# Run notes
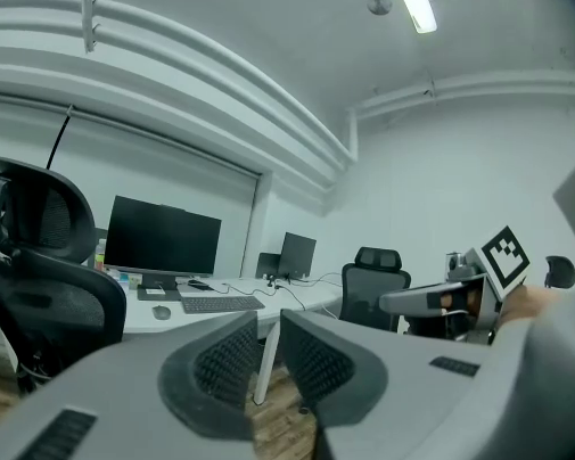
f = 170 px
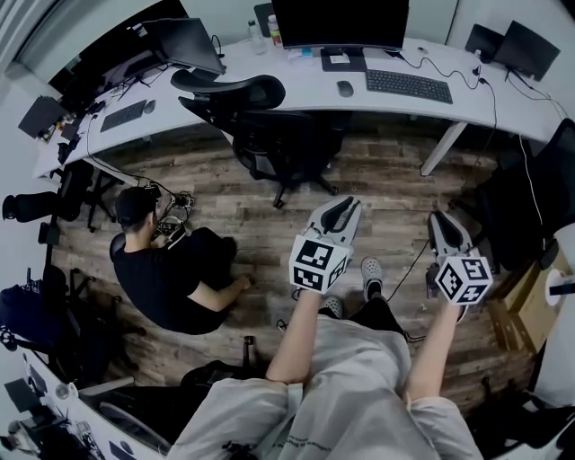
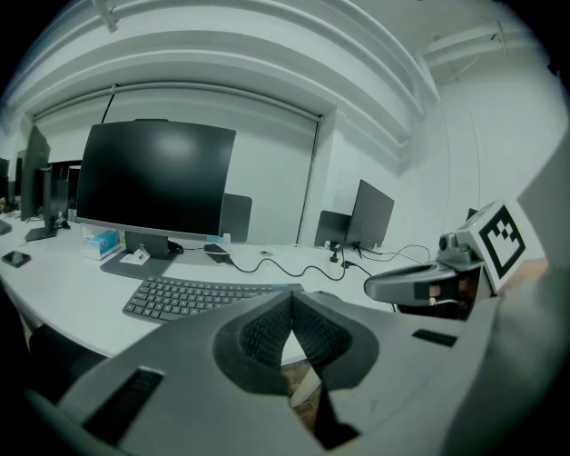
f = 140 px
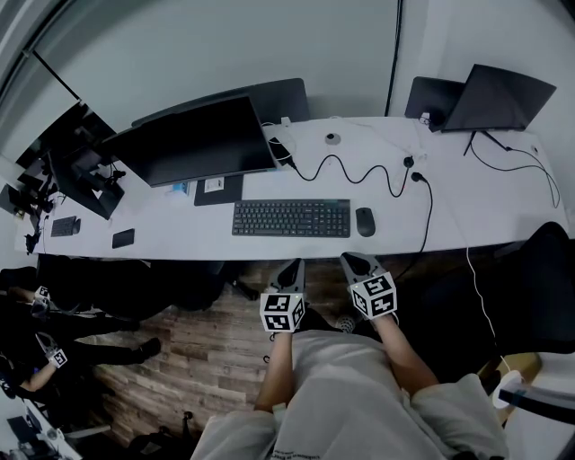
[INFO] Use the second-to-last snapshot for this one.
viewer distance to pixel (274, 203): 1.0m
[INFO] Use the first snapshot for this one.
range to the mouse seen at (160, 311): 0.5m
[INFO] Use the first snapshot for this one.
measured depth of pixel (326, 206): 2.3m
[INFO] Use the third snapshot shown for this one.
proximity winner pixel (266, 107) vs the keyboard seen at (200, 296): The keyboard seen at (200, 296)
